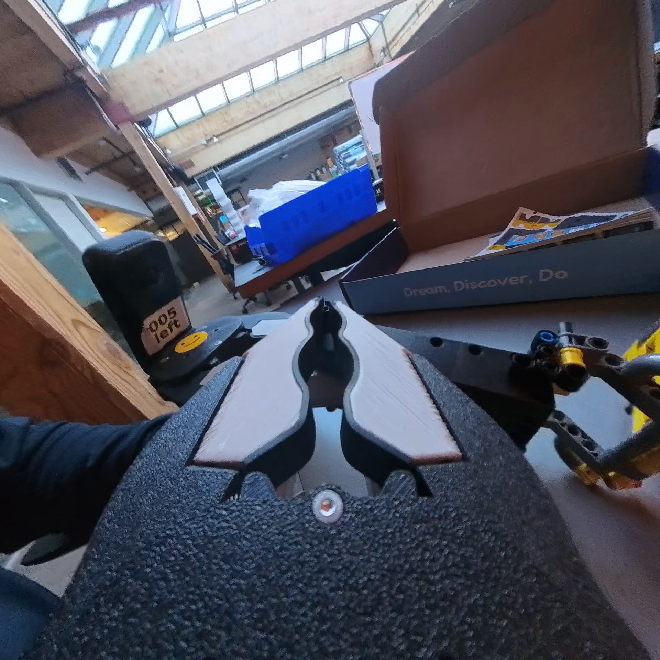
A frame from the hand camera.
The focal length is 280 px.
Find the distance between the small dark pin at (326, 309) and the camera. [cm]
13 centimetres

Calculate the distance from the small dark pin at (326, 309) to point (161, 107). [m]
5.50 metres

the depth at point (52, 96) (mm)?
3442 millimetres

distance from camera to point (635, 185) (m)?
0.34 metres

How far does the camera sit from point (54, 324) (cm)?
57 centimetres

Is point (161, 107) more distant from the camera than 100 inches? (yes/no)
yes

